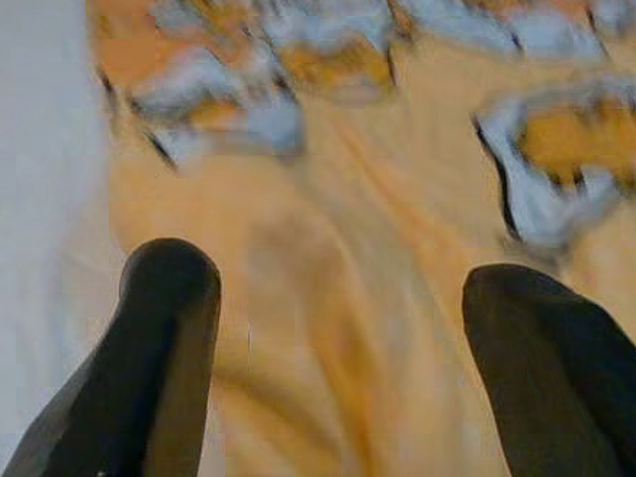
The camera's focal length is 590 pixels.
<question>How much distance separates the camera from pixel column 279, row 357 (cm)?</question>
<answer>Depth: 23.4 centimeters.</answer>
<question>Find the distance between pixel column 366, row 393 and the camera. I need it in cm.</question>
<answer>It's about 22.7 centimeters away.</answer>
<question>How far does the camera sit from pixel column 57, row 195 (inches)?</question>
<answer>I'd say 14.0 inches.</answer>
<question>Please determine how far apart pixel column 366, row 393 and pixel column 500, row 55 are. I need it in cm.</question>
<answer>About 41.4 centimeters apart.</answer>
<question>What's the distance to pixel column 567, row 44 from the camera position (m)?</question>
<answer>About 0.570 meters from the camera.</answer>
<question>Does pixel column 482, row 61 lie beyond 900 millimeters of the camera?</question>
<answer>no</answer>
